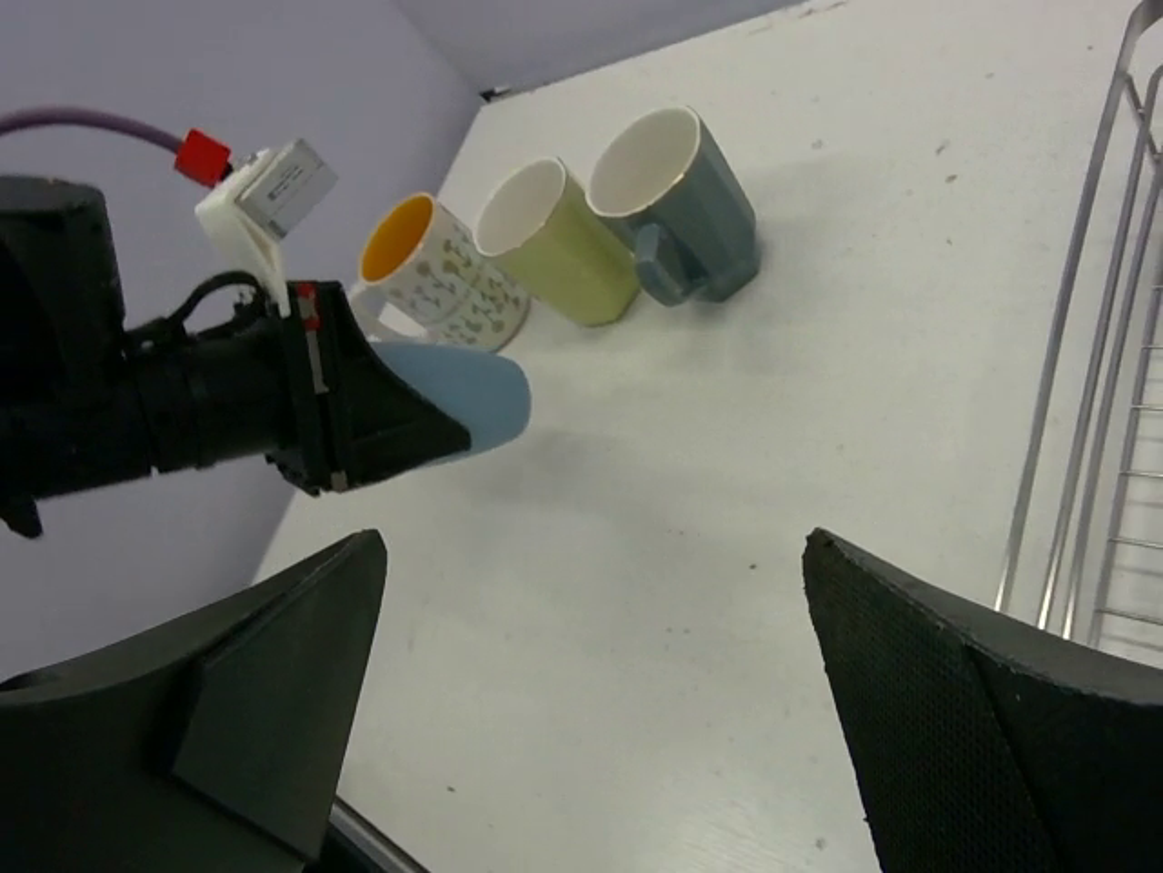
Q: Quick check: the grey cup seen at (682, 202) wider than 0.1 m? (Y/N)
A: N
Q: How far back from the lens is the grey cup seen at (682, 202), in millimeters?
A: Estimated at 406 mm.
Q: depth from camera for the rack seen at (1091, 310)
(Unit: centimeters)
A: 34.9 cm.
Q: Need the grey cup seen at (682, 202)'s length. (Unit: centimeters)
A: Maybe 12.5 cm.
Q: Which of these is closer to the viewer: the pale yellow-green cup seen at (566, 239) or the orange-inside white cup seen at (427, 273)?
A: The pale yellow-green cup is closest.
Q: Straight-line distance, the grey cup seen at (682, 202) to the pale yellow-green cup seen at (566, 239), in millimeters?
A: Roughly 95 mm.
